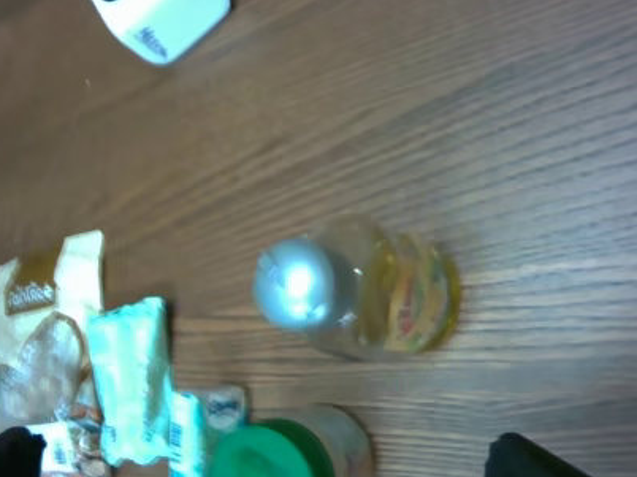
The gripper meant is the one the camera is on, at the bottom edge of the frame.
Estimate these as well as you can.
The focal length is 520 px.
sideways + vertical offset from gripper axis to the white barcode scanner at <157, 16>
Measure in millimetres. Left by 95 mm / up by 84 mm.
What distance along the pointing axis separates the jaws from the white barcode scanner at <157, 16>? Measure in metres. 0.366 m.
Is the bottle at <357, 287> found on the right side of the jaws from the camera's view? Yes.
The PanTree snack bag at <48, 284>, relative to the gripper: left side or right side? Left.
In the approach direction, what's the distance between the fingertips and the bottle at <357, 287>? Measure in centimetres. 9.1 cm.
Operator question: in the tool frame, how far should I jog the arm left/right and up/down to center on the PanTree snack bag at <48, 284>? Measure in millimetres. Left by 209 mm / down by 134 mm.
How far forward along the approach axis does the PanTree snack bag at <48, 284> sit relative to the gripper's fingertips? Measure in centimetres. 34.0 cm.
